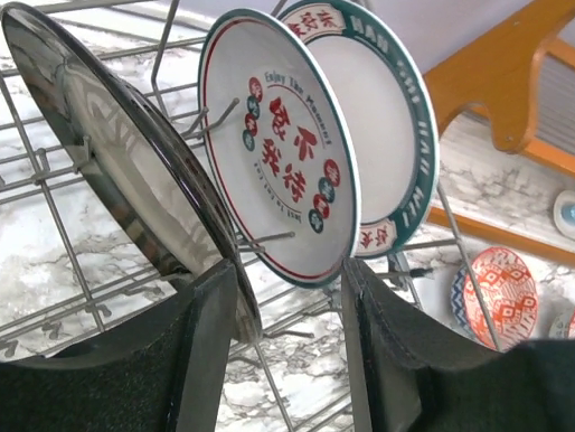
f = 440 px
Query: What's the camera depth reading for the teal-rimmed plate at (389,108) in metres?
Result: 0.298 m.
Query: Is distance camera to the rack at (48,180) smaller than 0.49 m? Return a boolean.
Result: True
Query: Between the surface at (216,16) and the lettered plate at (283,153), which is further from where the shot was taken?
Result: The surface at (216,16).
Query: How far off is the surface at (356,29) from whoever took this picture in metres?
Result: 0.289 m.
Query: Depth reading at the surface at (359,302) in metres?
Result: 0.103 m.
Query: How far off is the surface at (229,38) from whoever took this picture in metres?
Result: 0.306 m.
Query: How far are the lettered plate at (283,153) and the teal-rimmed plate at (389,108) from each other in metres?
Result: 0.082 m.
